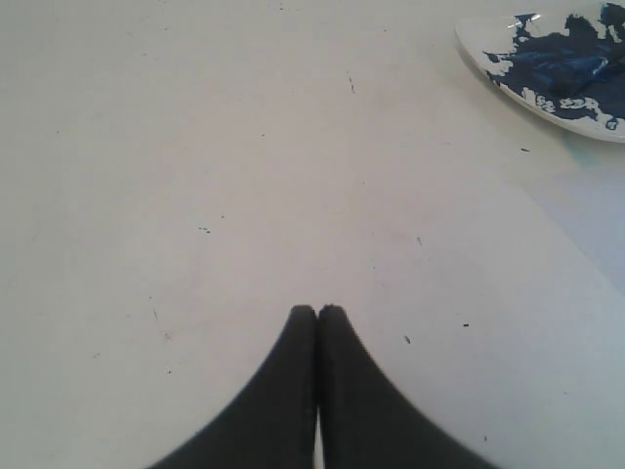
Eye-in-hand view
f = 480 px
Of the spot at x=386, y=210 and the spot at x=496, y=122, the more distant from the viewpoint is the spot at x=496, y=122.
Of the spot at x=598, y=150 and the spot at x=135, y=36, the more distant from the viewpoint is the spot at x=135, y=36.
Of the spot at x=615, y=199 and the spot at x=351, y=58, the more distant from the viewpoint is the spot at x=351, y=58.
As the crow flies, the spot at x=135, y=36 to the spot at x=328, y=326 is twenty inches.
The spot at x=496, y=122 and the spot at x=598, y=150 are three inches apart.
Measured point to point, the spot at x=615, y=199 and the spot at x=386, y=210 are seven inches apart.
The camera sees the spot at x=328, y=326 at a depth of four inches.
